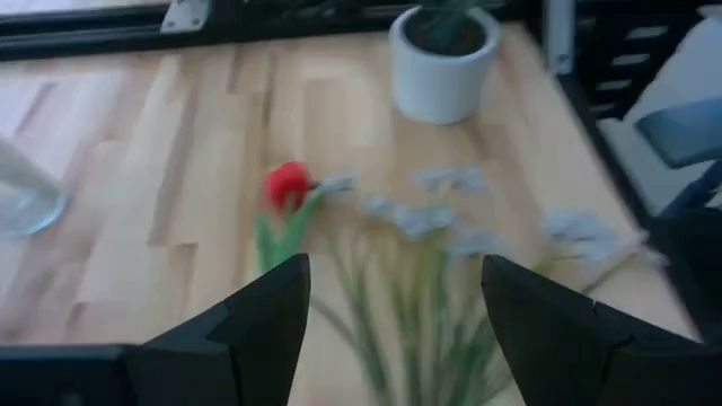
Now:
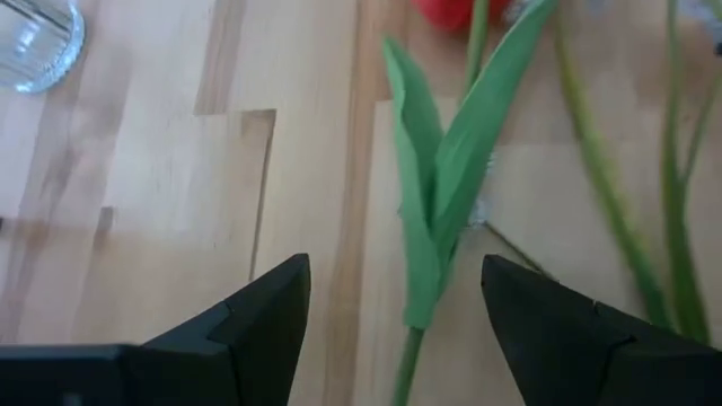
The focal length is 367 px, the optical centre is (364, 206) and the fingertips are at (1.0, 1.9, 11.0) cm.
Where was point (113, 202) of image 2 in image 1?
[84, 299]
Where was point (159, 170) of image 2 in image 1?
[121, 278]
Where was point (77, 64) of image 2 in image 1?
[58, 220]
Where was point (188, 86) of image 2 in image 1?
[143, 230]
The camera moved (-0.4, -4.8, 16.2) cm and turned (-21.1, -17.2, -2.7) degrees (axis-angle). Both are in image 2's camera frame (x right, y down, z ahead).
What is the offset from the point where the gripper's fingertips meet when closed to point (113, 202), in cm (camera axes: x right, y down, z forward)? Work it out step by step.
Same point in image 1: (84, 299)
Lens distortion: small
Corrected for the turn = (84, 299) rotated by (21.1, 17.2, 2.7) degrees = (232, 148)
Disparity in x = 232 - 113 = 119 px
Pixels from centre = 232 - 364 = -132 px
Depth = (focal length × move right - pixels from centre × move ahead) / disparity = (367 × (-0.4) - (-132) × 16.2) / 119 = (-146.8 - (-2138.4)) / 119 = 1991.6 / 119 = 16.7 cm
Right of the camera ≈ -11.6 cm
Down from the camera ≈ -0.2 cm
From the fingertips = (right, down, depth) - fingertips = (-11.6, -0.2, 16.7) - (1.0, 1.9, 11.0) = (-12.6, -2.1, 5.7) cm
If I closed now, would that point be between the fingertips? no
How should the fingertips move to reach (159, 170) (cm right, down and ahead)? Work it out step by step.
Same point in image 1: (121, 278)
Lens distortion: small
Corrected for the turn = (121, 278) rotated by (21.1, 17.2, 2.7) degrees = (257, 132)
Disparity in x = 257 - 159 = 98 px
Pixels from centre = 257 - 364 = -107 px
Depth = (focal length × move right - pixels from centre × move ahead) / disparity = (367 × (-0.4) - (-107) × 16.2) / 98 = (-146.8 - (-1733.4)) / 98 = 1586.6 / 98 = 16.2 cm
Right of the camera = (x - centre x) × depth / focal length = (159 - 364) × 16.2 / 367 = -9.0 cm
Down from the camera = (y - centre y) × depth / focal length = (170 - 206) × 16.2 / 367 = -1.6 cm
From the fingertips = (right, down, depth) - fingertips = (-9.0, -1.6, 16.2) - (1.0, 1.9, 11.0) = (-10.0, -3.5, 5.2) cm
If I closed now, would that point be between the fingertips? no
